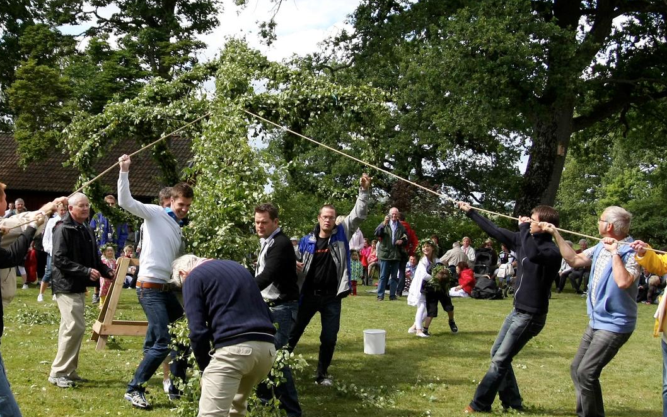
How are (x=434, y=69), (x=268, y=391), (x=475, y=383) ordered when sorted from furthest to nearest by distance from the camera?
(x=434, y=69) > (x=475, y=383) > (x=268, y=391)

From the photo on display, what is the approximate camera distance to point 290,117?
40.2 feet

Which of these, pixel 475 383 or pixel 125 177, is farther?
pixel 475 383

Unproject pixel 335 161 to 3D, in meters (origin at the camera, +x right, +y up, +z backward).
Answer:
(0.04, 1.81, -32.69)

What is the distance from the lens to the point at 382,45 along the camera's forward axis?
77.9 ft

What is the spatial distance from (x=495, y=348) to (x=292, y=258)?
94.1 inches

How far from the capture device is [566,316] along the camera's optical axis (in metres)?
17.9

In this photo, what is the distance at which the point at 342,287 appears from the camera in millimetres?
9311

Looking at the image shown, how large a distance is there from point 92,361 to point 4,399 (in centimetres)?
449

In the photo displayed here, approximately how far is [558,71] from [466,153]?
16.4 m

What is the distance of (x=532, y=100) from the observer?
22.2m

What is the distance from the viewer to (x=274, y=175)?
353 inches

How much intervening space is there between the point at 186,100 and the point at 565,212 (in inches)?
1830

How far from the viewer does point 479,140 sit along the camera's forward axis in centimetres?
2387

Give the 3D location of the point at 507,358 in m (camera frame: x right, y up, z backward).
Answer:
(1.69, -1.46, -8.18)

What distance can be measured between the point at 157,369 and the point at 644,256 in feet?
17.8

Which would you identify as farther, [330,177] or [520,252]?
[330,177]

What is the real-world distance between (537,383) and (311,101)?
5.07 meters

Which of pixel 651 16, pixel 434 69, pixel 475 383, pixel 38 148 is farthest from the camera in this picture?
pixel 38 148

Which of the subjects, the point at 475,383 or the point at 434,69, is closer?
the point at 475,383

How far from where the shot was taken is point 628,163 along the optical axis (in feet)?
179

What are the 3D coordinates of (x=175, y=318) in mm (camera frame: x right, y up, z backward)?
(-1607, -1122, -8360)

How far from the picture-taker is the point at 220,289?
18.4 feet
